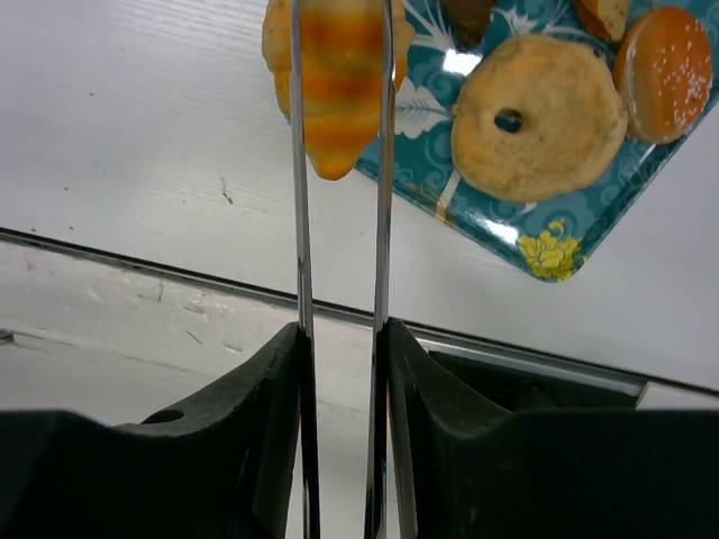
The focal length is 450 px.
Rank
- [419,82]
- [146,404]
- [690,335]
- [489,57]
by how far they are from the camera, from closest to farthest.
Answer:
[489,57], [419,82], [690,335], [146,404]

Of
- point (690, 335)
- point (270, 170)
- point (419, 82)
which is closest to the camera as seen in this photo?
point (419, 82)

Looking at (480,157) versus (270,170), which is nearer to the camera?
(480,157)

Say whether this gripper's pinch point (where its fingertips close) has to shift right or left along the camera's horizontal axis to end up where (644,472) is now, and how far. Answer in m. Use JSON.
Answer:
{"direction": "right", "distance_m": 0.025}

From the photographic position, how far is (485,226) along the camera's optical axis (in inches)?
13.97

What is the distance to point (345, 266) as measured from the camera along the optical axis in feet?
1.225

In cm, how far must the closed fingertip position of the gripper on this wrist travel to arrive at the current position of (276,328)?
25.7

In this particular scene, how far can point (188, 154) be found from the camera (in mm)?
345

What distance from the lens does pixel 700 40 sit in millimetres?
274

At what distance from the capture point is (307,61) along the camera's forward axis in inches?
7.41

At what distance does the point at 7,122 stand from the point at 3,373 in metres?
0.242

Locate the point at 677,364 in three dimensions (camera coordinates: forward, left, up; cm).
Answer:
(39.6, -28.5, -8.3)

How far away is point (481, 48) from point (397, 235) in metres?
0.148

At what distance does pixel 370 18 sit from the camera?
17.6 centimetres

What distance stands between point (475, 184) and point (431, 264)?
0.080 m

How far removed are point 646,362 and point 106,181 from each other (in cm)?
49.0

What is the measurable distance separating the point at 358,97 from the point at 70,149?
0.272 meters

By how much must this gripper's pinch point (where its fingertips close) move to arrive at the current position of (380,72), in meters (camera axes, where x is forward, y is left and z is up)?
(0.045, -0.013, 0.107)

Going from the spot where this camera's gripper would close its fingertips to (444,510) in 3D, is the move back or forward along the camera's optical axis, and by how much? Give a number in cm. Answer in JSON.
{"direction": "back", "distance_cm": 9.7}

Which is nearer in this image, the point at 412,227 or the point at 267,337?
the point at 412,227

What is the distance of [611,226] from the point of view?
339 mm

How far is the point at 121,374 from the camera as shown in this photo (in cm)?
42.3

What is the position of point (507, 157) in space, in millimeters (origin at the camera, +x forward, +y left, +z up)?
(301, -99, 78)

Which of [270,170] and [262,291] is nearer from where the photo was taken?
[270,170]

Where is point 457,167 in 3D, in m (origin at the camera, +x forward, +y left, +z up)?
(0.323, -0.070, 0.076)

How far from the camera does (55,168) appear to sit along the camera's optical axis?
353mm

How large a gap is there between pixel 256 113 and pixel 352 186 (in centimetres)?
9.0
